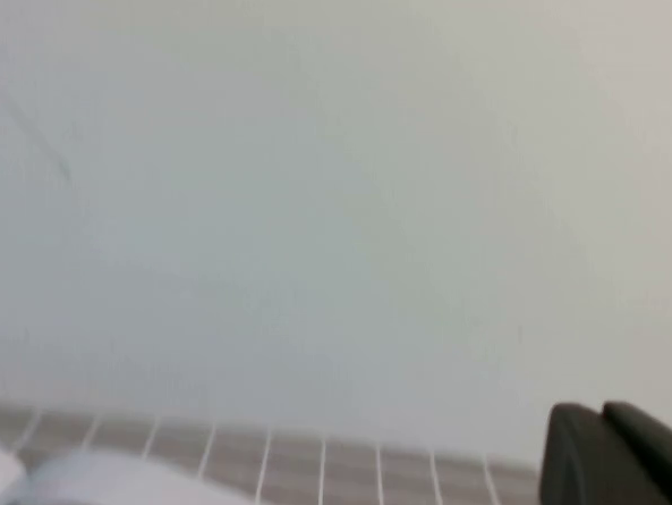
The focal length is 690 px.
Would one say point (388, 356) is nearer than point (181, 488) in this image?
No

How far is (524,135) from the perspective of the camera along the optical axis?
0.548 metres

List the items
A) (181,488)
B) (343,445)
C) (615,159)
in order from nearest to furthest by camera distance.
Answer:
(181,488), (615,159), (343,445)

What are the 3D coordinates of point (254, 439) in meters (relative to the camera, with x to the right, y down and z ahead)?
(-0.073, 0.167, 0.608)

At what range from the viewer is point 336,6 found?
1.675 feet

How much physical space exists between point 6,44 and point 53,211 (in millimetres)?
130

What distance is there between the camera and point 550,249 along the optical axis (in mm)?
581

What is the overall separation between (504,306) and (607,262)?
3.61 inches

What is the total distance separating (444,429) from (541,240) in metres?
0.194

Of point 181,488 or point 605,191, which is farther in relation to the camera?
point 605,191

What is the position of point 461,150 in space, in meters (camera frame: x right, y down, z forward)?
(0.100, -0.081, 0.551)

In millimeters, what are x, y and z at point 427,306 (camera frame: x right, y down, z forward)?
(80, 47, 596)

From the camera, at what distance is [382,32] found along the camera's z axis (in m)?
0.518

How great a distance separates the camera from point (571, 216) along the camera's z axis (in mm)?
572

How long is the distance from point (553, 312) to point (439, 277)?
10.5cm

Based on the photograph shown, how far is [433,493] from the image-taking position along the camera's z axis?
573mm

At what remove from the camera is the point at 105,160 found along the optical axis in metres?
0.548

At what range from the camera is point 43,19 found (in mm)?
510

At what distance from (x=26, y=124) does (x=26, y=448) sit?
0.256 meters

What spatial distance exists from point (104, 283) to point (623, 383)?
464mm

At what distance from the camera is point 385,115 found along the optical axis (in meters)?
0.540

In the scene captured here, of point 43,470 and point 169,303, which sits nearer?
point 43,470

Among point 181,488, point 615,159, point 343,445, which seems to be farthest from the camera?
point 343,445
